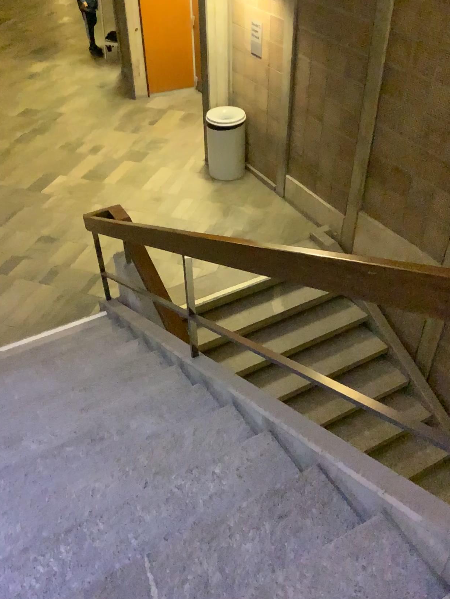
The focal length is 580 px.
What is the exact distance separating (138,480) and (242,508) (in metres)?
0.52

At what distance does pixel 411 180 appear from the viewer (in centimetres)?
472

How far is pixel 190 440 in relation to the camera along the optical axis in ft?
8.55

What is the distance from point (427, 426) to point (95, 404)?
2.07 metres

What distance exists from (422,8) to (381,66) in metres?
0.56

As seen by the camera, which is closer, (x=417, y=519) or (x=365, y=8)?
(x=417, y=519)

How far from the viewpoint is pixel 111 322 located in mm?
4637

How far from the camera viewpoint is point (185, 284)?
9.48ft

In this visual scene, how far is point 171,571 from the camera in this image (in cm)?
186

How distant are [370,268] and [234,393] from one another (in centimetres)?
134

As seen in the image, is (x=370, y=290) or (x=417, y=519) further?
(x=417, y=519)

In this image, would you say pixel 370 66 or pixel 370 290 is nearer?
pixel 370 290

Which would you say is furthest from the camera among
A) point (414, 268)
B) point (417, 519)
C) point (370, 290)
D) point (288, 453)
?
point (288, 453)

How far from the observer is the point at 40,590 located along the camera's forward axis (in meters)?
1.92

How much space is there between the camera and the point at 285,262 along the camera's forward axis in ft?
6.20

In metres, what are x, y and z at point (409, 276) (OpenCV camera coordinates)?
(0.45, -0.06, 1.41)

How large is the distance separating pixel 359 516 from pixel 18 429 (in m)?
1.97

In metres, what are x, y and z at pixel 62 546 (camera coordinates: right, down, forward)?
(-0.59, 0.89, 2.09)

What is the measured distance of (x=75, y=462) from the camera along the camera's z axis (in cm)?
266

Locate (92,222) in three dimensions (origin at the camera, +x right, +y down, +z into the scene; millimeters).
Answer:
(-869, -509, 3790)

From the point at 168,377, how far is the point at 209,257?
1.13 metres

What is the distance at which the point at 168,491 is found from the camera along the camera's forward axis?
89.4 inches

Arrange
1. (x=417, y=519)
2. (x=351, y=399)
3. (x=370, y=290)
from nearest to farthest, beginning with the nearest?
(x=370, y=290)
(x=417, y=519)
(x=351, y=399)
